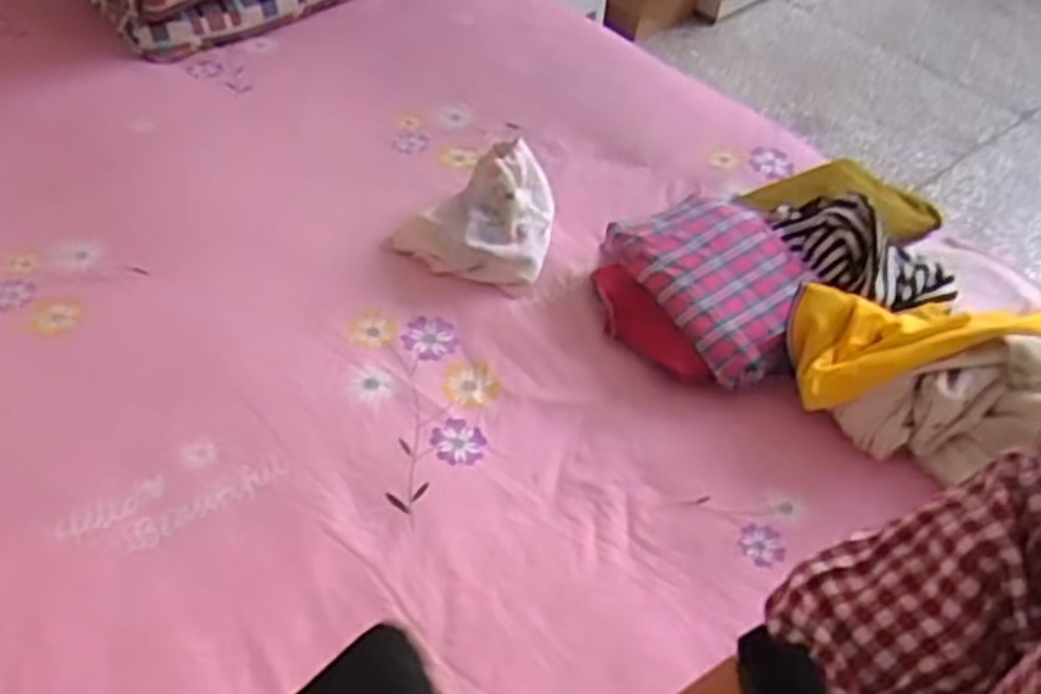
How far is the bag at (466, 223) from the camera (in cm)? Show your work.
Edge pixels: (392, 232), (552, 230)
True span ≈ 21.5 cm
Span in pixels = √((552 - 392)² + (232 - 230)²) = 160 px
Focal length ≈ 870 px
Depth = focal length × true span / span in pixels = 870 × 21.5 / 160 = 116.9 cm
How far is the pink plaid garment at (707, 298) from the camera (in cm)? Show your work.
Edge pixels: (615, 222), (769, 375)
True span ≈ 26.6 cm
Span in pixels = √((769 - 615)² + (375 - 222)²) = 217 px
Depth = focal length × true span / span in pixels = 870 × 26.6 / 217 = 106.6 cm
